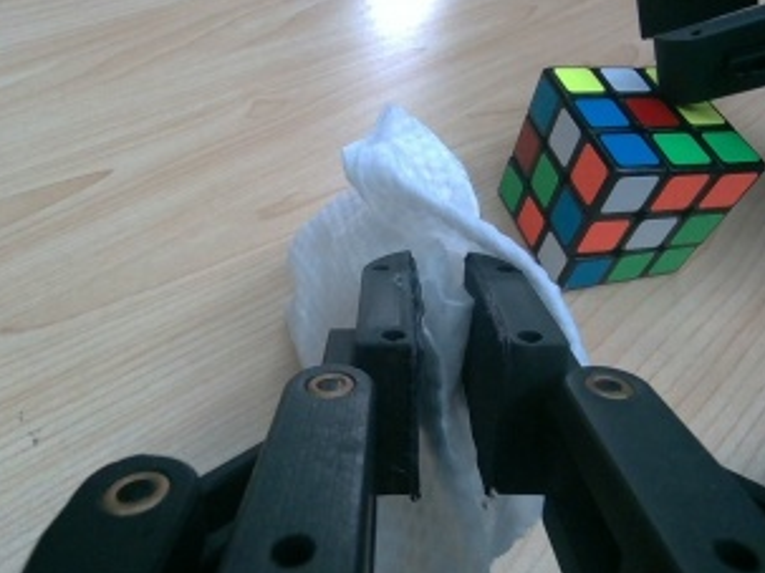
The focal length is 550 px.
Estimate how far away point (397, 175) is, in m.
0.114
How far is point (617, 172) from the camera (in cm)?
15.9
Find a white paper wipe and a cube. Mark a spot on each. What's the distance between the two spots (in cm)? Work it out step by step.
White paper wipe: pixel (410, 213), depth ≈ 11.5 cm
Cube: pixel (632, 167), depth ≈ 16.0 cm
Gap in the image plane ≈ 7.0 cm
Depth gap = 16.0 - 11.5 = 4.5 cm
Total distance = sqrt(gap in the image plane^2 + depth gap^2) = sqrt(7.0^2 + 4.5^2) = 8.3 cm
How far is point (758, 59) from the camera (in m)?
0.165
